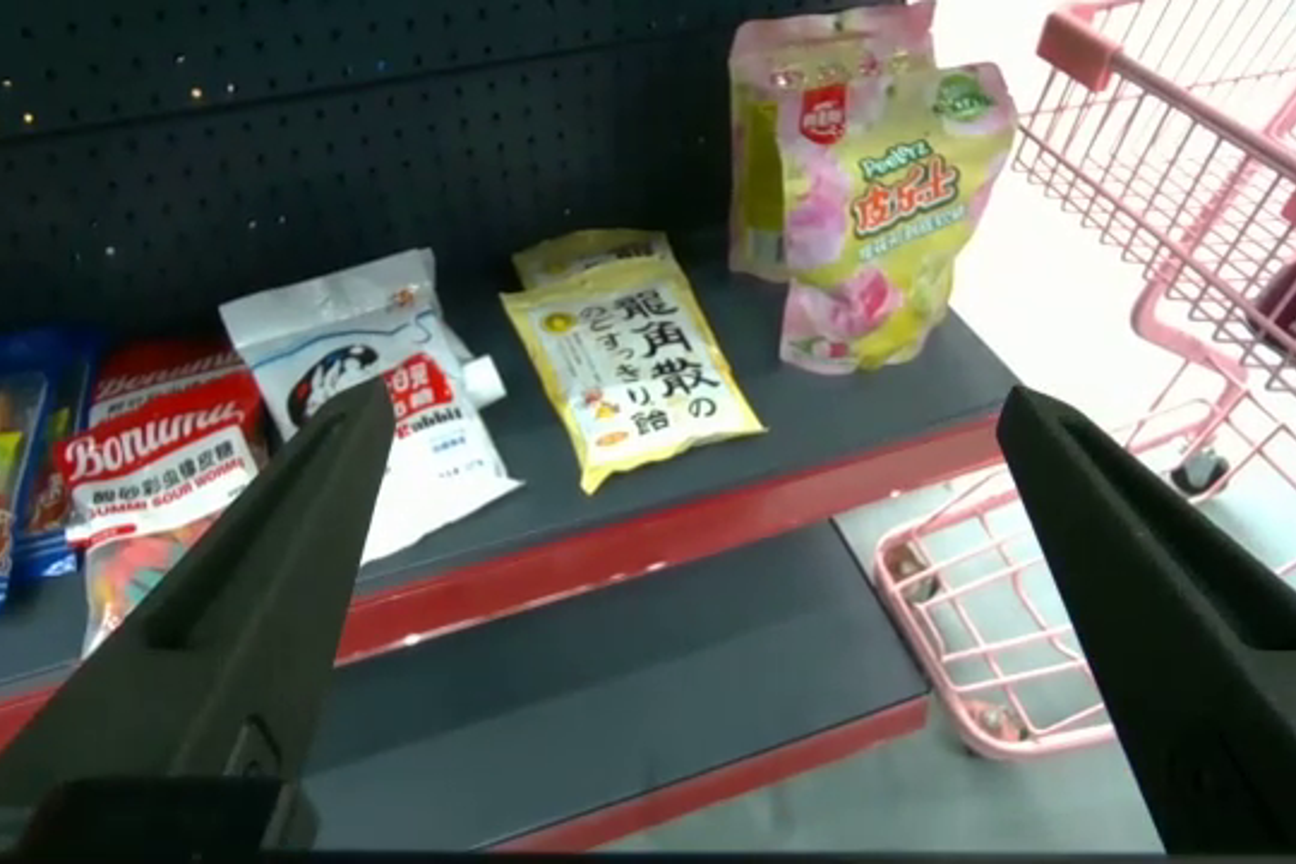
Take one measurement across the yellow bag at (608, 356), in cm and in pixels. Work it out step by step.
Real span ≈ 13.1 cm
Opposite edges: (543, 385), (702, 316)
Span in the image = √((702 - 543)² + (385 - 316)²) = 173 px
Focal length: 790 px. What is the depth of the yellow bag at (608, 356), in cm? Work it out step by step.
Distance from the camera = focal length · real span / span in the image = 790 · 13.1 / 173 = 59.8 cm
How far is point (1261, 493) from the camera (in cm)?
121.4
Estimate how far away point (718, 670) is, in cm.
85.2
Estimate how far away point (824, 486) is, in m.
0.548
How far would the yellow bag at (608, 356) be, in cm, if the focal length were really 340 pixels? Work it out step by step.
Distance from the camera = focal length · real span / span in the image = 340 · 13.1 / 173 = 25.7 cm
